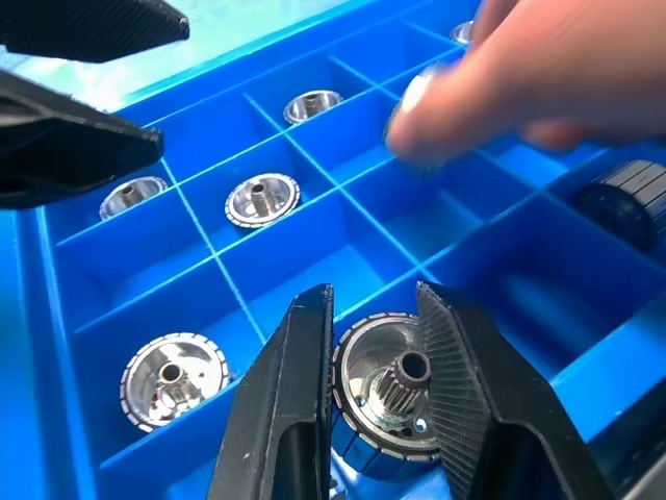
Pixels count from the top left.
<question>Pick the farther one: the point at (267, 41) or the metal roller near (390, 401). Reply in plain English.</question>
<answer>The point at (267, 41) is the more distant one.</answer>
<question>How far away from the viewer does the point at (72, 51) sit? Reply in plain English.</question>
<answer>The depth is 4.7 inches.</answer>
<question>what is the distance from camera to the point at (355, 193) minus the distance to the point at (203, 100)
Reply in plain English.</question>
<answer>Just about -1.3 inches.</answer>
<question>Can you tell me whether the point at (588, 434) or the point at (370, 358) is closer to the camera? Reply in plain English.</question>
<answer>the point at (588, 434)</answer>
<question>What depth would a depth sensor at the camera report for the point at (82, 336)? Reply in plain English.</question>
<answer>5.2 inches, roughly.</answer>
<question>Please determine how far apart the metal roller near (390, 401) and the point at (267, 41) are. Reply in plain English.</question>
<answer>7.2 inches or so.</answer>
